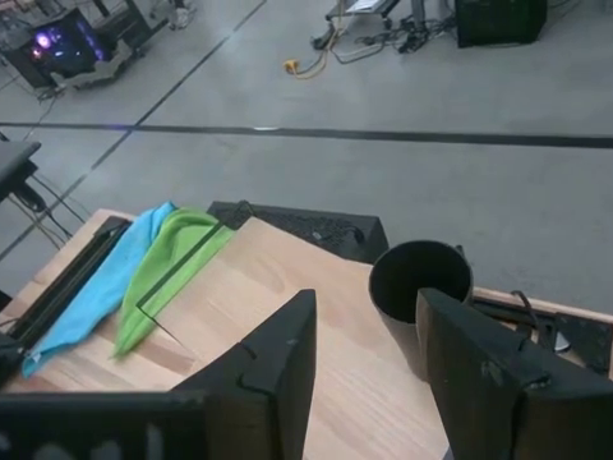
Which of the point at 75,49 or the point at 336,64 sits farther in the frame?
the point at 75,49

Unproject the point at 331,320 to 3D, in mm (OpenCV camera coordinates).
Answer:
(28, 101, 464)

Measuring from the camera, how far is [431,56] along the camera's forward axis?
269.5cm

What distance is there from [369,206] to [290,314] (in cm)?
193.7

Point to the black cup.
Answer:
(399, 284)

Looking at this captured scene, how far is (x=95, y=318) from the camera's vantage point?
2.628 ft

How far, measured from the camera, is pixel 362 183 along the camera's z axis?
6.954 feet

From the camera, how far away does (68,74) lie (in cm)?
487.3

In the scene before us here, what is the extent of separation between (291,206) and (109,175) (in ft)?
5.808

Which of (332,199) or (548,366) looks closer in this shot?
(548,366)

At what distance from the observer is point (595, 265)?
1.398m

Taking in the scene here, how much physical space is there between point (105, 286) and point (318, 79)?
2.526m

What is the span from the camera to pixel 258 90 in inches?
128.38

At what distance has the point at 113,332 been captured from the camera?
78.1cm

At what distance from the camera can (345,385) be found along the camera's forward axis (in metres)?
0.409

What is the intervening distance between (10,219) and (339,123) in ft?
8.622

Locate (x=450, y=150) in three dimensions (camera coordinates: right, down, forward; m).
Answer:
(0.723, -0.400, 2.050)

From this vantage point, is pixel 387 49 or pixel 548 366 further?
pixel 387 49
